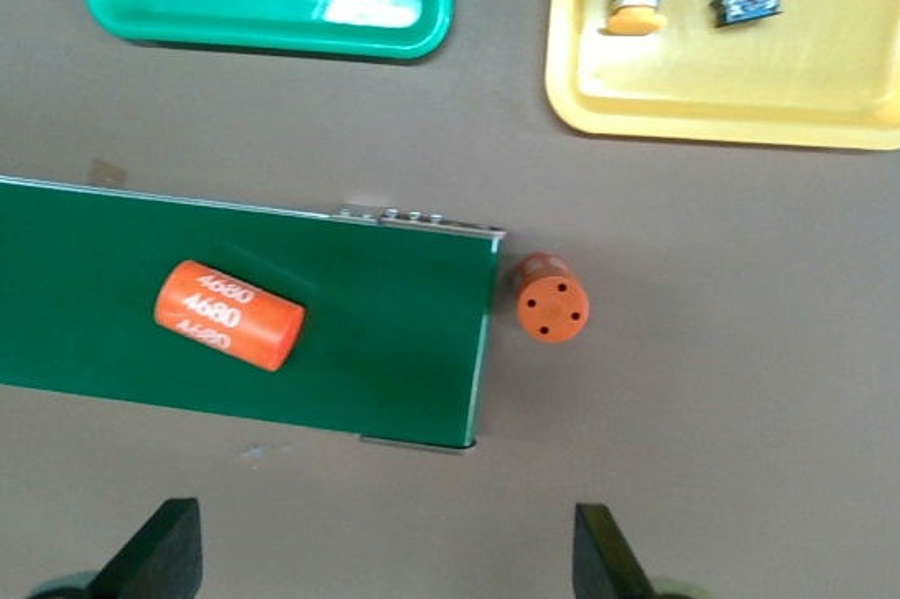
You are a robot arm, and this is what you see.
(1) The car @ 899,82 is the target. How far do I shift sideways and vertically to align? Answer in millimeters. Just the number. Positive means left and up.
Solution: Not visible.
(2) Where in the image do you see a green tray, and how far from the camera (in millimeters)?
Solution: 269,30, 442 millimetres
